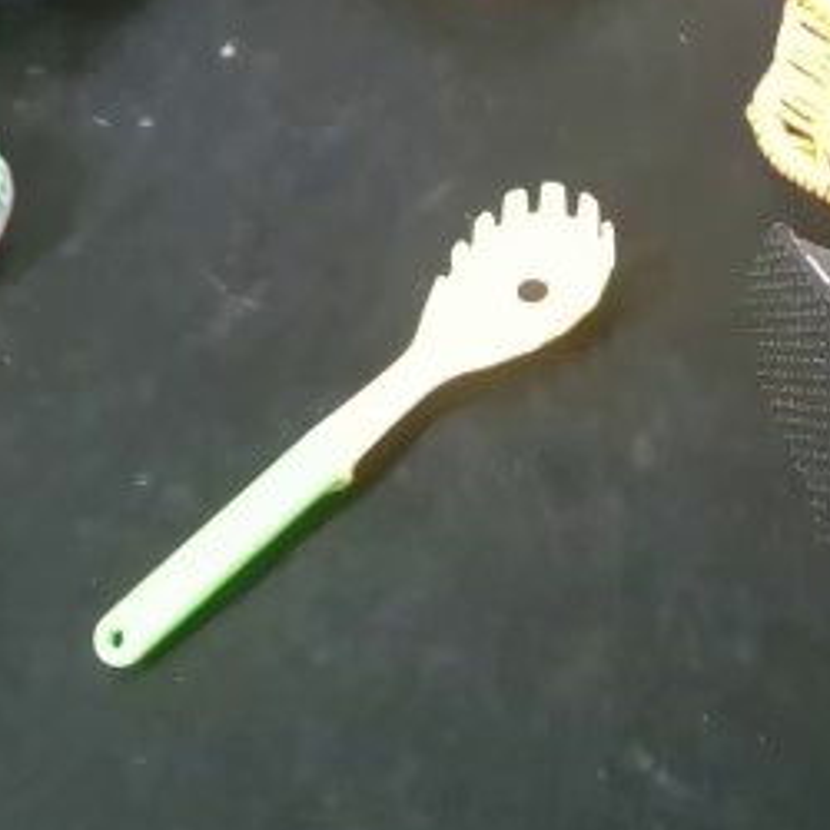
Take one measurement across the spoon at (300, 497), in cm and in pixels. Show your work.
True size ≈ 17.5 cm
Endpoints: (139, 659), (594, 203)
Size in the image = sqrt((594 - 139)^2 + (659 - 203)^2) = 644 px
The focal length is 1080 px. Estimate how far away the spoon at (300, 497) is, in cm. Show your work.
Depth = focal length * true size / size in the image = 1080 * 17.5 / 644 = 29.3 cm
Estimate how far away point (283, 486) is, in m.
0.285
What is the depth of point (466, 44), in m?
0.343
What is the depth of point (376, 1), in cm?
36.0
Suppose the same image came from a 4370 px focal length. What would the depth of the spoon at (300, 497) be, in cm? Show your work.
Depth = focal length * true size / size in the image = 4370 * 17.5 / 644 = 118.8 cm
